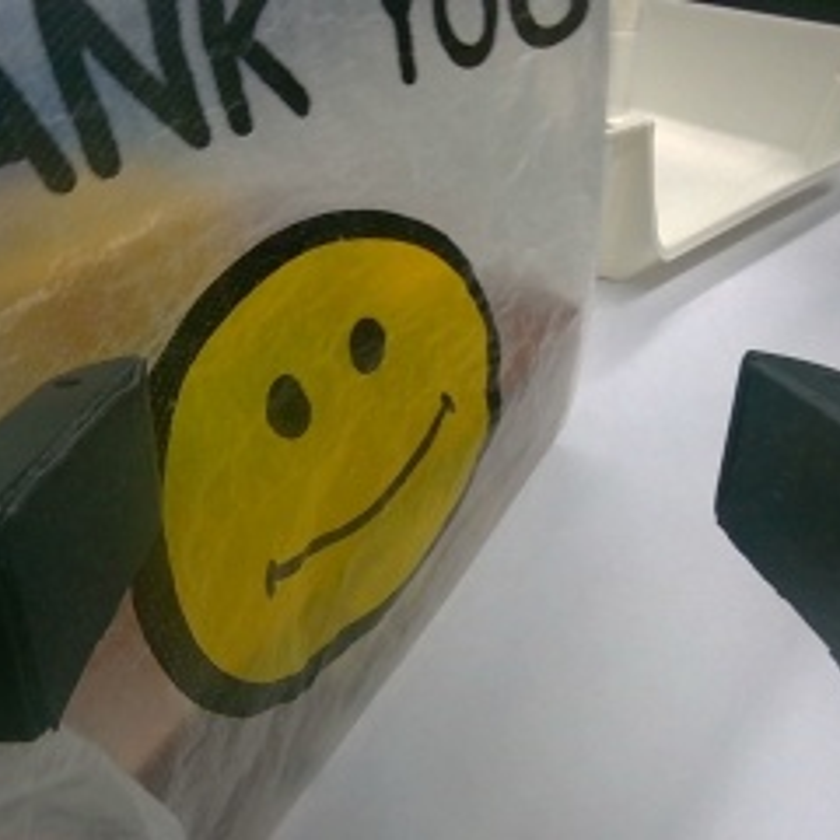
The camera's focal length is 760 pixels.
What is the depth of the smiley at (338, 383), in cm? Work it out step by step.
Physical size ≈ 10.5 cm
Edge pixels: (161, 663), (435, 232)
Size in the image = √((435 - 161)² + (663 - 232)²) = 511 px
Distance = focal length · physical size / size in the image = 760 · 10.5 / 511 = 15.6 cm
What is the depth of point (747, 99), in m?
0.514
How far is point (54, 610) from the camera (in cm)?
7.4
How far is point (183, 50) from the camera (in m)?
0.112
